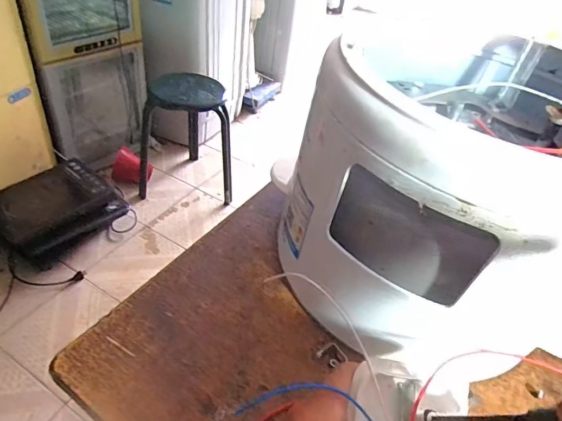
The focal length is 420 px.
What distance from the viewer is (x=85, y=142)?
1475mm

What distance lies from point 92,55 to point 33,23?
200 mm

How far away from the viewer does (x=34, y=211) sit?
113.5 centimetres

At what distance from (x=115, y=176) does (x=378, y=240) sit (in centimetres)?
128.4

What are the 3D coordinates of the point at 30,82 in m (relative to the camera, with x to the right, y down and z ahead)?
(-0.720, -0.370, 1.150)

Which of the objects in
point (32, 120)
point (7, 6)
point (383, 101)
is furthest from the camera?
point (32, 120)

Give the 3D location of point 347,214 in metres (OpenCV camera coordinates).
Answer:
(0.047, 0.003, 0.300)

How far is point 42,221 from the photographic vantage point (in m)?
1.129

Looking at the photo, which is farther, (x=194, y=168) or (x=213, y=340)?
(x=194, y=168)

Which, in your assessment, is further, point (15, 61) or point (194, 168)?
point (194, 168)

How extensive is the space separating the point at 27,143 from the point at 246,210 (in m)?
1.088

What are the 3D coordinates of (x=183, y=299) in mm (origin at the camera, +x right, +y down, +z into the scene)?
(-85, 77, 354)

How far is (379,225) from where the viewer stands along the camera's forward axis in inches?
11.62

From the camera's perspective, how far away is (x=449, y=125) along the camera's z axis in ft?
0.782

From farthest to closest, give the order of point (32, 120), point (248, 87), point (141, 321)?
point (248, 87), point (32, 120), point (141, 321)

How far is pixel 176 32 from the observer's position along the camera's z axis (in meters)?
1.523

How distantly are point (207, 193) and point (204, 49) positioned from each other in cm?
56.3

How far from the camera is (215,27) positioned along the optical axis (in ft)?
5.302

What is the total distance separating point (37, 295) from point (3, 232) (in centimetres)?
19.8

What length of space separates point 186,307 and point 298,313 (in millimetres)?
97

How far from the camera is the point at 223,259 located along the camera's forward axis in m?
0.397

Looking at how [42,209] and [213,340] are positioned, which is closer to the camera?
[213,340]

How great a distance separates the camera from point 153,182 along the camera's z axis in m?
1.550
